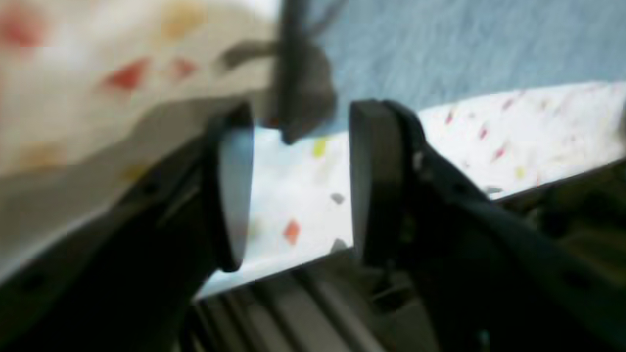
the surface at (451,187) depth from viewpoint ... 8.4 centimetres.
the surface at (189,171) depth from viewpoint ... 9.0 centimetres.
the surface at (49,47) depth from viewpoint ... 8.5 centimetres.
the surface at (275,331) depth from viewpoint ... 23.3 centimetres.
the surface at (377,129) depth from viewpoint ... 9.3 centimetres.
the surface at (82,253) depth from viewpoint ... 6.5 centimetres.
